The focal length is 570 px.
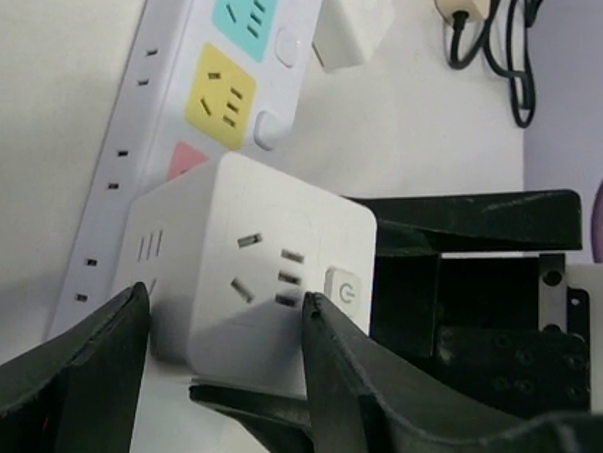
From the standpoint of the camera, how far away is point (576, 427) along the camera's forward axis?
0.114 ft

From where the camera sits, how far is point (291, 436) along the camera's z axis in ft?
0.67

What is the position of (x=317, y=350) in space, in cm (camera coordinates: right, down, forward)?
(0.3, 2.6, 11.8)

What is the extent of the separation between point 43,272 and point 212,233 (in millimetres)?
88

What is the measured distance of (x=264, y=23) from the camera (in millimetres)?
246

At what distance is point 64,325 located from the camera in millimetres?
197

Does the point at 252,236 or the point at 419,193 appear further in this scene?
the point at 419,193

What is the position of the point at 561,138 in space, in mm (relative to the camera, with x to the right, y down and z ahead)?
(329, -111, 748)

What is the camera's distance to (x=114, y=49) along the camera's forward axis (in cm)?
21.7

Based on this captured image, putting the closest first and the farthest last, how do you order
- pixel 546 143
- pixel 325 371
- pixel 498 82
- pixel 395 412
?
1. pixel 395 412
2. pixel 325 371
3. pixel 498 82
4. pixel 546 143

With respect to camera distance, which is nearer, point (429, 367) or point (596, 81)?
point (429, 367)

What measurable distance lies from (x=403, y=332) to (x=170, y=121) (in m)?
0.12

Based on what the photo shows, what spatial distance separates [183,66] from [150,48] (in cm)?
1.8

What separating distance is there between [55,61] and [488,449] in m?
0.20

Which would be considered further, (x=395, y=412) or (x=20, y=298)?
(x=20, y=298)

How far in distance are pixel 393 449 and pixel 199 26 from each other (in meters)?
0.19

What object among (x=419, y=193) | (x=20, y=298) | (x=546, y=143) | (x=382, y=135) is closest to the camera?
(x=20, y=298)

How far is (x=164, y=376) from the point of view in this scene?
0.14 meters

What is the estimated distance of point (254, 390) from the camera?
0.485 ft

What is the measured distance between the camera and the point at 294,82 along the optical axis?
10.45 inches

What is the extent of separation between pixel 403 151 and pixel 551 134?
15.97 inches

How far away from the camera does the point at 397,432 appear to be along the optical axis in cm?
6.3

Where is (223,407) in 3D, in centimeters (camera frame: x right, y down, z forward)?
(-2.4, 5.5, 16.9)
